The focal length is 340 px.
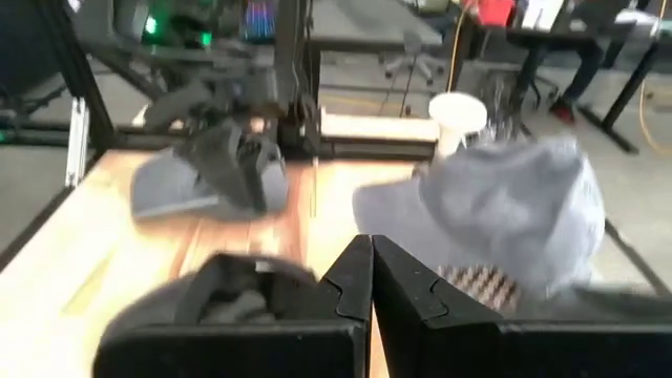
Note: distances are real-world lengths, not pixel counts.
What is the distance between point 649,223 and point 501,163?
2291 mm

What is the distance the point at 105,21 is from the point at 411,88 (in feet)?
9.96

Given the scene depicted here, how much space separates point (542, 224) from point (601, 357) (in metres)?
0.30

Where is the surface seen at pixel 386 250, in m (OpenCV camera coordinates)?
(0.012, 0.016, 0.092)

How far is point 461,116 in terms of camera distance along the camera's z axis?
1.852ft

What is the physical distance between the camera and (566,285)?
0.909ft

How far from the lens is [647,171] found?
7.766ft

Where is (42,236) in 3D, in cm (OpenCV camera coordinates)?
(-45.0, 7.0, 50.3)

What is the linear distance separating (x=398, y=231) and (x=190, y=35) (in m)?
0.29

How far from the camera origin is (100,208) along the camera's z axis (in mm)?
555

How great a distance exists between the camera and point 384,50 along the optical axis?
96.2cm

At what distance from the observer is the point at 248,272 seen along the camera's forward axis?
0.45 meters

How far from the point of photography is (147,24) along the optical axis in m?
0.30

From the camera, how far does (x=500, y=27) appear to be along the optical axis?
208.0cm

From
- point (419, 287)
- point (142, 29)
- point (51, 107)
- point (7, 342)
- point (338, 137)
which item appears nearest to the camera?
point (419, 287)

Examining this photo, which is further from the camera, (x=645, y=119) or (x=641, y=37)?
(x=645, y=119)

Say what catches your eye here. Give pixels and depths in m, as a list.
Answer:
- rack (372, 273): 0.080 m

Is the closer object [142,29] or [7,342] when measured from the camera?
[142,29]
